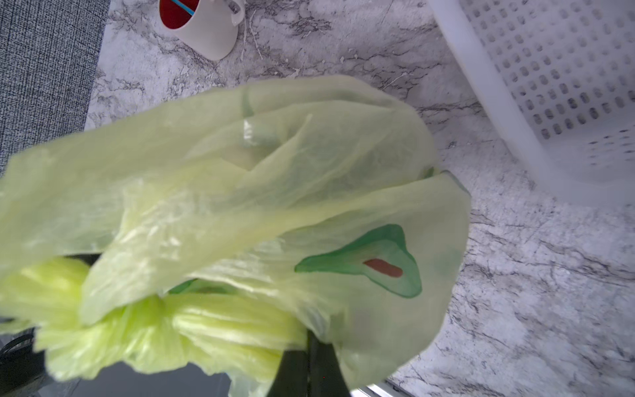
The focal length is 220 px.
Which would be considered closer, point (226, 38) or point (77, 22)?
point (226, 38)

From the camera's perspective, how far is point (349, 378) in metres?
0.092

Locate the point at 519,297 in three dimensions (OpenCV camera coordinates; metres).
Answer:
(0.225, 0.105, 0.237)

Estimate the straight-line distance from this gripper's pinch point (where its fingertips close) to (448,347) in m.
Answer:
0.259

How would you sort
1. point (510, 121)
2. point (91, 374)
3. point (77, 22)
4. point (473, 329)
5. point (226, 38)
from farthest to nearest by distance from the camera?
point (77, 22) > point (226, 38) > point (473, 329) > point (510, 121) > point (91, 374)

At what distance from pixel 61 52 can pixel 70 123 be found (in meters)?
0.144

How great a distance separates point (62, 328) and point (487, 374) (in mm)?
360

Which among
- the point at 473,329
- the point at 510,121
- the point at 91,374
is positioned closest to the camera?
the point at 91,374

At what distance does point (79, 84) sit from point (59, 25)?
0.109 metres

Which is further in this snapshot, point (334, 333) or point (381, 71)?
point (381, 71)

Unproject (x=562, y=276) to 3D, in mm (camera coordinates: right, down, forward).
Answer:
(257, 79, 225)

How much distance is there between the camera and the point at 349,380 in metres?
0.092

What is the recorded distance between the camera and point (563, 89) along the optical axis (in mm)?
227

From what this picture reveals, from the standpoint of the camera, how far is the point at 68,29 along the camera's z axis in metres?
0.491

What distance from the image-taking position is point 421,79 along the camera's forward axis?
0.273m

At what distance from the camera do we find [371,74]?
0.295m

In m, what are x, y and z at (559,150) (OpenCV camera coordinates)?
(0.256, -0.040, 0.227)

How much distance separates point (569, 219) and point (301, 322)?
11.83 inches

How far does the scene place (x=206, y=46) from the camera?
351mm

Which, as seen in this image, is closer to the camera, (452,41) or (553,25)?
(452,41)

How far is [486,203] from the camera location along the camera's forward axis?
24.8 centimetres

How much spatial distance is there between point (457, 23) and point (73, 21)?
754mm

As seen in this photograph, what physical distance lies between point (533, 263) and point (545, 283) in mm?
21

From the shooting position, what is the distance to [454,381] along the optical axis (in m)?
0.257

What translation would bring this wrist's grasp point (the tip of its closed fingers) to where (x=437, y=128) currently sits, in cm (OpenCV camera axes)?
(15.3, -12.3, 17.1)

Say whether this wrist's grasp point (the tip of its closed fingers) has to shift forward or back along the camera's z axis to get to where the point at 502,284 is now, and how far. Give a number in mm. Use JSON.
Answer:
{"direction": "forward", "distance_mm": 147}

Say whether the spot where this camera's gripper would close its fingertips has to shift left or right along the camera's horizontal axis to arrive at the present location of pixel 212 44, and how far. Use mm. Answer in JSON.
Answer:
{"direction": "left", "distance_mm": 153}
